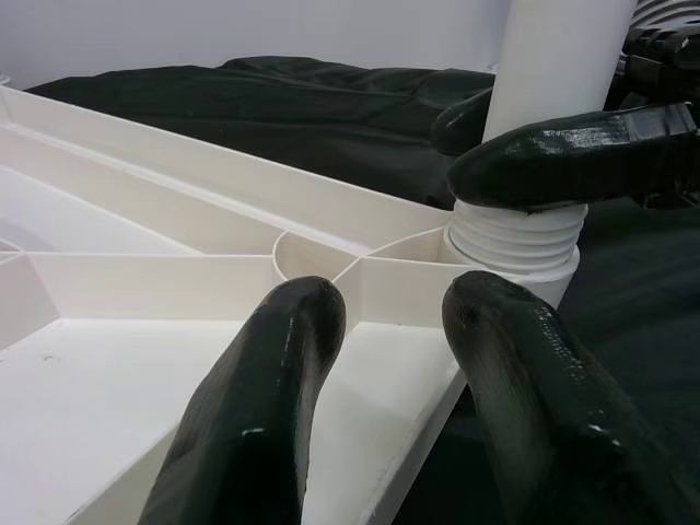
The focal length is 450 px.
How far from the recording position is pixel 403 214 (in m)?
0.215

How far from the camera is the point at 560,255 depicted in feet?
0.569

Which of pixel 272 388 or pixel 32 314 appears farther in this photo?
pixel 32 314

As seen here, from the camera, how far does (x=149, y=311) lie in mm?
184

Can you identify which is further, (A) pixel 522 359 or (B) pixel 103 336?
(B) pixel 103 336

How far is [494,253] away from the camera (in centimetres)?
17.0

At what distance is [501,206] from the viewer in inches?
5.99

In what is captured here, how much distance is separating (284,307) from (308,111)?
393mm

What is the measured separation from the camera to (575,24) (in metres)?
0.132

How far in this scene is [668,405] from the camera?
0.534 ft

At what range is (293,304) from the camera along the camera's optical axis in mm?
80

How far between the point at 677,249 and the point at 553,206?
0.494 ft

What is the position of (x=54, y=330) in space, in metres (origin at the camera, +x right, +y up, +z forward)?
(-0.120, -0.028, 0.178)

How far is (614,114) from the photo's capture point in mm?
137

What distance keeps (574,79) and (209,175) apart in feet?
0.663

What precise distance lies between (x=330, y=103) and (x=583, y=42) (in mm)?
346

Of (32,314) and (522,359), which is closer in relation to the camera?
(522,359)

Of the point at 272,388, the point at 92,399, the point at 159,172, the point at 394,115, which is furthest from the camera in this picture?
the point at 394,115

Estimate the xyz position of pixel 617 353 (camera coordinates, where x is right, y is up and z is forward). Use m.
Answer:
(0.108, -0.038, 0.182)

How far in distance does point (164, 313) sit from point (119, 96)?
362mm

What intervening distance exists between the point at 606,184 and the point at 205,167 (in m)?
0.215

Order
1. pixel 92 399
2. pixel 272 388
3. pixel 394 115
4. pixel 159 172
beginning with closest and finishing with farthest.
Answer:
pixel 272 388 → pixel 92 399 → pixel 159 172 → pixel 394 115

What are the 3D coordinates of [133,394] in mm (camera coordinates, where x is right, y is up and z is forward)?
(-76, -46, 153)
